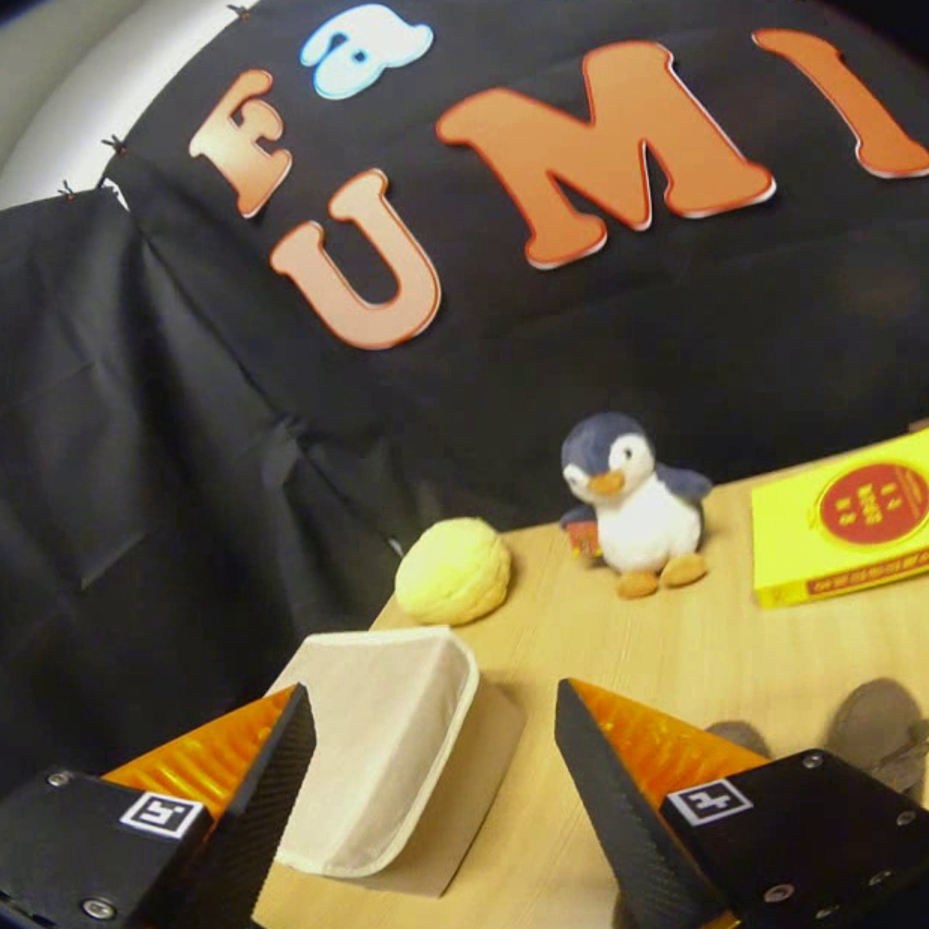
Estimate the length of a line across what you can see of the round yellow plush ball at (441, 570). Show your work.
Real size ≈ 14.6 cm
Edge pixels: (397, 569), (511, 574)
Size in the image = √((511 − 397)² + (574 − 569)²) = 114 px
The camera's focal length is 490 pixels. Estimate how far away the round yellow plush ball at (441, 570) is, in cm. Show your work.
Distance = focal length × real size ÷ size in the image = 490 × 14.6 ÷ 114 = 62.8 cm
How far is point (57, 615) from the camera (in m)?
0.659
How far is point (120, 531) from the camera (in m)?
0.803
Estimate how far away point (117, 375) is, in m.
0.858
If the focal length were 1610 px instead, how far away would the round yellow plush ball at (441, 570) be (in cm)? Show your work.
Distance = focal length × real size ÷ size in the image = 1610 × 14.6 ÷ 114 = 206.2 cm
